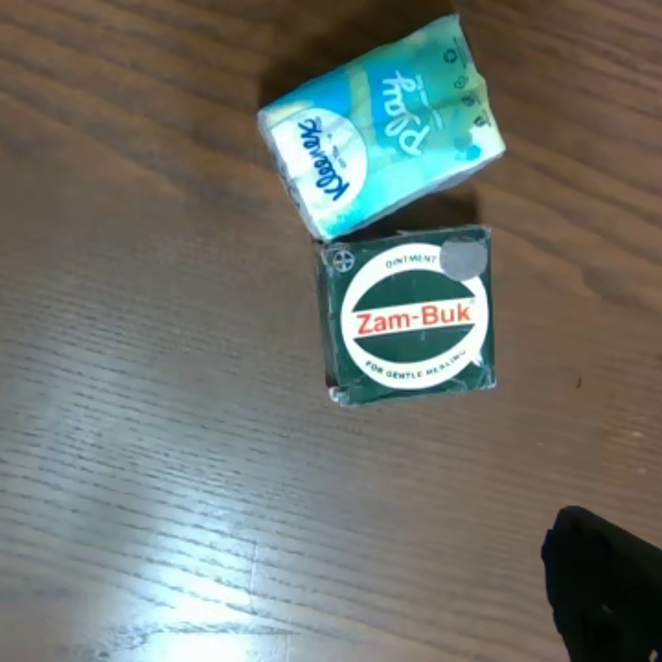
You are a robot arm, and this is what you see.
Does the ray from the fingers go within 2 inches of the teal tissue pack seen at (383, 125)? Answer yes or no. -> no
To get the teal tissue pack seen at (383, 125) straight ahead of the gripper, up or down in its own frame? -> In the end effector's frame, the vertical direction toward the teal tissue pack seen at (383, 125) is up.
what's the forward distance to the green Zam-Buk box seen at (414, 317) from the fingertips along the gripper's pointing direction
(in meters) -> Approximately 0.133 meters.
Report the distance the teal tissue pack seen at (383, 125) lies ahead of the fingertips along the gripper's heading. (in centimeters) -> Close to 14.1 centimeters.
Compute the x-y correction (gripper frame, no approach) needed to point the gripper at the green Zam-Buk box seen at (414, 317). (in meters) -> The gripper should go 0.061 meters right and 0.021 meters down.
